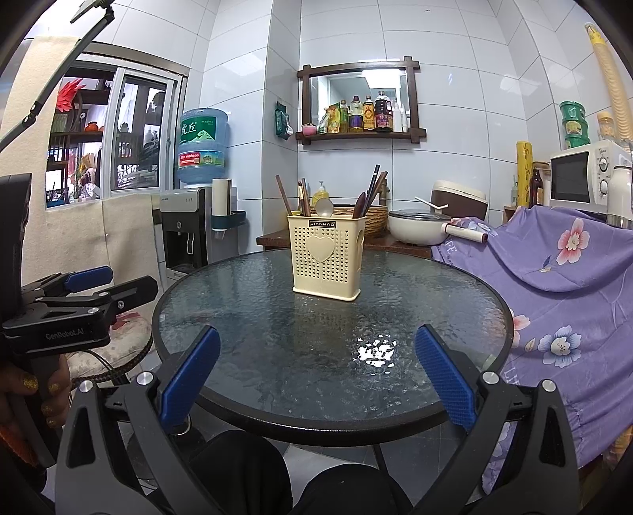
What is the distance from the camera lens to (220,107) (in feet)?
3.745

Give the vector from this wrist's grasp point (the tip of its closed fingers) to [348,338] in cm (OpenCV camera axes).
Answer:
(4.5, 8.5, 21.0)

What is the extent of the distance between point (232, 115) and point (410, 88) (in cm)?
103.4

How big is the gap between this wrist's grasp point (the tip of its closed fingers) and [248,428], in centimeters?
16.5

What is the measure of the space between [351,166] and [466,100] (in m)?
0.854

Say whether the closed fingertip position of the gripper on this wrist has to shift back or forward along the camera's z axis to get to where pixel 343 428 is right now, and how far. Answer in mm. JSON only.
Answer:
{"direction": "forward", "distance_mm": 49}

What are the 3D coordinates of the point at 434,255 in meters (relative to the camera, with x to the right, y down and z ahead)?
(0.464, 0.000, 0.881)

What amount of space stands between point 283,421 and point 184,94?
1.627 meters

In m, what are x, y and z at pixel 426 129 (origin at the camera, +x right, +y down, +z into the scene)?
(0.633, -0.724, 1.163)

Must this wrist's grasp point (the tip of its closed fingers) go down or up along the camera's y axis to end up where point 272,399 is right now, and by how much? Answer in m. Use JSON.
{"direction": "down", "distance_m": 0.115}

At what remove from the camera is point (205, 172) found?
104.8 cm

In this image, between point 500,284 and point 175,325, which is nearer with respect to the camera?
point 175,325

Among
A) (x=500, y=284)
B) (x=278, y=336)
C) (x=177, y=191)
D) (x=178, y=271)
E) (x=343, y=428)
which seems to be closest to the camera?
(x=343, y=428)

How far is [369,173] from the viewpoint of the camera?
1.351 m

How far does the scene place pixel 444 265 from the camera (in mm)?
691

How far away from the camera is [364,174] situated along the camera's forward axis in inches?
53.55

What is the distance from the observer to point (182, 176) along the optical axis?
3.435 feet

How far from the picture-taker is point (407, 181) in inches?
50.44

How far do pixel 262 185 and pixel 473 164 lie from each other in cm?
118.0

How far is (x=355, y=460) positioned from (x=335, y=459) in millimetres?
77

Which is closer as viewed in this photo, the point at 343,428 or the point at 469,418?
the point at 469,418

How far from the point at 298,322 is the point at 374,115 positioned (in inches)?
48.75

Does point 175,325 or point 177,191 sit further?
point 177,191

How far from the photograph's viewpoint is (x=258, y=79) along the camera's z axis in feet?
3.360

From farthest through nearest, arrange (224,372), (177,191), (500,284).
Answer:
(177,191), (500,284), (224,372)

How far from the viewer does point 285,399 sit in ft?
0.732

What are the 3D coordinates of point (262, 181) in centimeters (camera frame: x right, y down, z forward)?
(-27.3, -37.0, 116.0)
